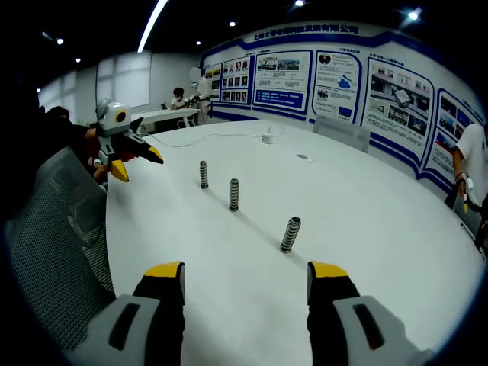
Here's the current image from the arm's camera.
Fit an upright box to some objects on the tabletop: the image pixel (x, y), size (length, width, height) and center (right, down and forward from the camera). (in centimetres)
metal spring: [294, 223]; [1.4, 1.2, 5.7]; [5.8, 6.9, 19.2] cm

